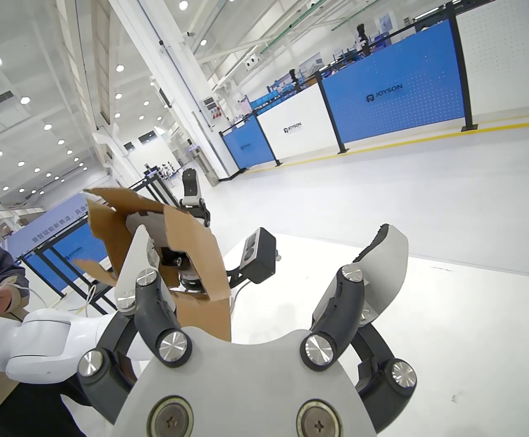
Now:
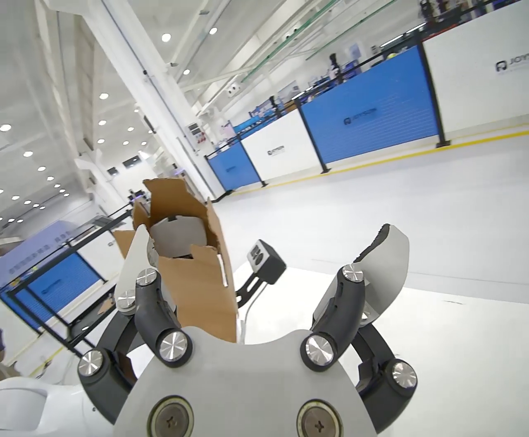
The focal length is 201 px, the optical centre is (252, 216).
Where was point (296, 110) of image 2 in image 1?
[316, 84]
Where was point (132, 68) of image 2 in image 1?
[148, 38]
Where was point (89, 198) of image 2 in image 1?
[106, 172]
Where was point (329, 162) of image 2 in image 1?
[347, 142]
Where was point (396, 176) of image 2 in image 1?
[417, 159]
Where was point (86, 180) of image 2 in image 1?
[103, 155]
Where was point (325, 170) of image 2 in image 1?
[342, 150]
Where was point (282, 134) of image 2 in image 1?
[299, 110]
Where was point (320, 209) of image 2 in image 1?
[333, 190]
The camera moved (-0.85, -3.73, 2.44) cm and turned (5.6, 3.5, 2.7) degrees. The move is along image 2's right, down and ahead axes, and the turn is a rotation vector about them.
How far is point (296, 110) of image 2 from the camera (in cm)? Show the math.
Same point in image 1: (316, 84)
Lens distortion: too large to triangulate
Depth by eye ≈ 290.7 cm
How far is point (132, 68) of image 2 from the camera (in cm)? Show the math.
Same point in image 1: (148, 38)
Lens distortion: too large to triangulate
Depth by eye ≈ 333.9 cm
